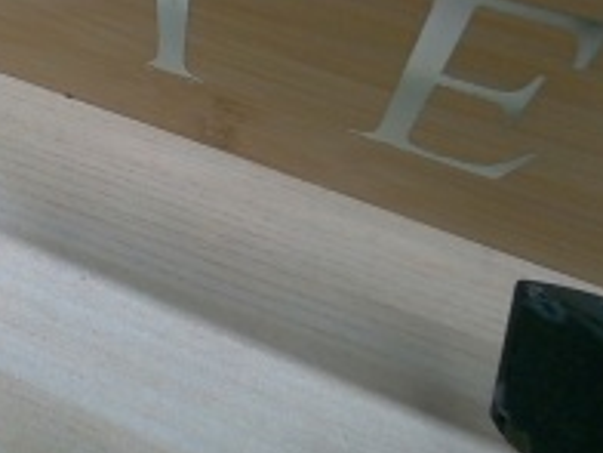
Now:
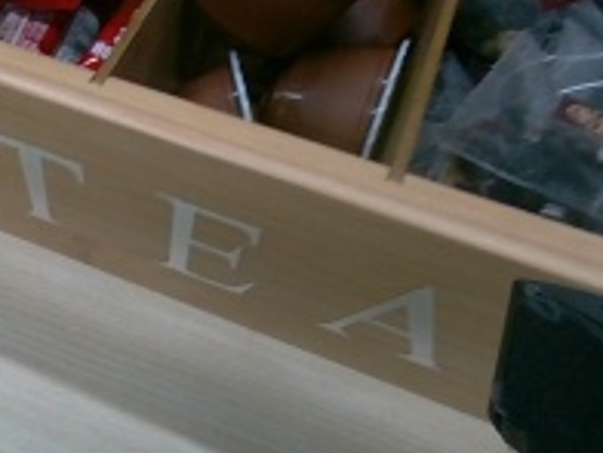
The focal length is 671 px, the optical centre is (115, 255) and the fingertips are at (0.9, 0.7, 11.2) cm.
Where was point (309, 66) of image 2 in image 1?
out of view
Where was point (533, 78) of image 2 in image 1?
out of view
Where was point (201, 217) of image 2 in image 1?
[485, 17]
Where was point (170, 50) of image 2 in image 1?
out of view
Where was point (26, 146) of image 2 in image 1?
out of view
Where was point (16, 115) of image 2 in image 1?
out of view
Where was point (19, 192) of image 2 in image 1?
[141, 21]
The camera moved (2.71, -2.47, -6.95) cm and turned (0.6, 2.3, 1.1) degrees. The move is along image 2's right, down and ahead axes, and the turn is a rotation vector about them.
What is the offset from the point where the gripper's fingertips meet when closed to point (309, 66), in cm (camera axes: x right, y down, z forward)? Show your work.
Match in image 1: out of view, so can't triangulate
Depth ≈ 18.7 cm
Right of the camera = (x − centre x) × depth / focal length = (309 − 115) × 18.7 / 671 = 5.4 cm
Down from the camera = (y − centre y) × depth / focal length = (66 − 255) × 18.7 / 671 = -5.3 cm
From the fingertips = (right, down, depth) − fingertips = (5.4, -5.3, 18.7) − (0.9, 0.7, 11.2) = (4.5, -6.0, 7.5) cm
Between the fingers? no
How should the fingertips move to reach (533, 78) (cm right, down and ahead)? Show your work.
Match in image 1: out of view, so can't triangulate
Depth ≈ 14.8 cm
Right of the camera = (x − centre x) × depth / focal length = (533 − 115) × 14.8 / 671 = 9.2 cm
Down from the camera = (y − centre y) × depth / focal length = (78 − 255) × 14.8 / 671 = -3.9 cm
From the fingertips = (right, down, depth) − fingertips = (9.2, -3.9, 14.8) − (0.9, 0.7, 11.2) = (8.3, -4.6, 3.6) cm
Between the fingers? no
